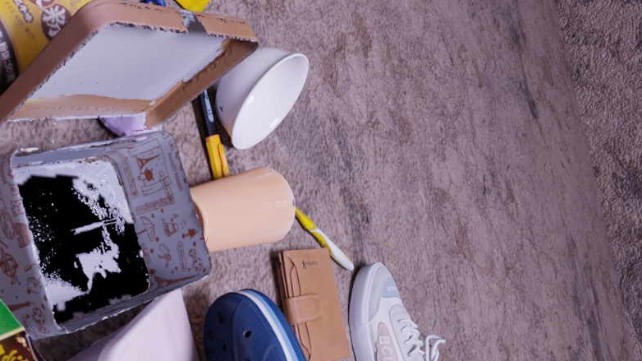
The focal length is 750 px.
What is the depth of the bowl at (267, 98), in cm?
79.1
